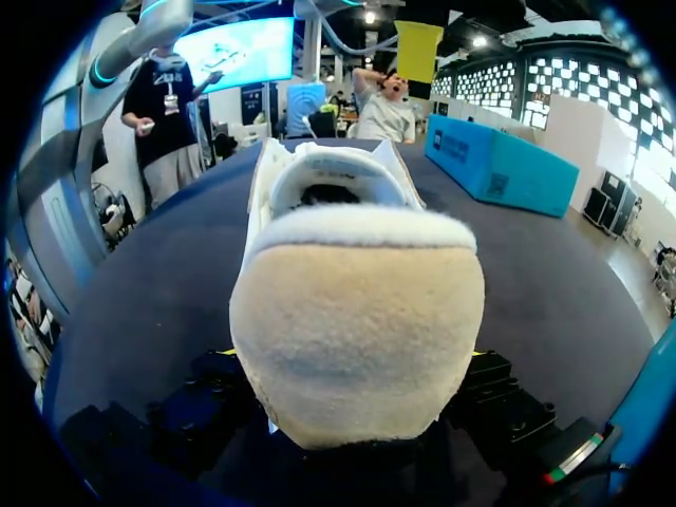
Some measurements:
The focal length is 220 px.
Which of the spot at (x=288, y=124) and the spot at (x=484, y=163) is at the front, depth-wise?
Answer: the spot at (x=484, y=163)
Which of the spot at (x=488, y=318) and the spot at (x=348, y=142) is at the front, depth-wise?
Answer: the spot at (x=488, y=318)
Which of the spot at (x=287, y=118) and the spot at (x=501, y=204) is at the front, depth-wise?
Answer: the spot at (x=501, y=204)
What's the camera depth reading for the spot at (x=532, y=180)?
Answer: 314 millimetres
